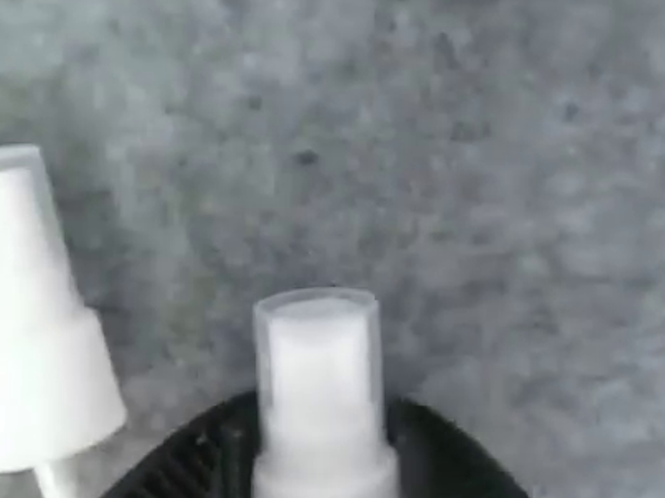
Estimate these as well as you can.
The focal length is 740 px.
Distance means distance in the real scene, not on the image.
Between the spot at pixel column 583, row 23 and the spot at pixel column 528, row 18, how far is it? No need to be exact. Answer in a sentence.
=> Between the spot at pixel column 528, row 18 and the spot at pixel column 583, row 23, the distance is 8mm.
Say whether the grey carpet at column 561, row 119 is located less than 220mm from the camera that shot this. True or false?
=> True.
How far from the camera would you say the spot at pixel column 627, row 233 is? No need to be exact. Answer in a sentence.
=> The photo places the spot at pixel column 627, row 233 at a depth of 113mm.
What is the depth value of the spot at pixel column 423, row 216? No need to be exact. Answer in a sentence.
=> The distance from the camera to the spot at pixel column 423, row 216 is 113mm.
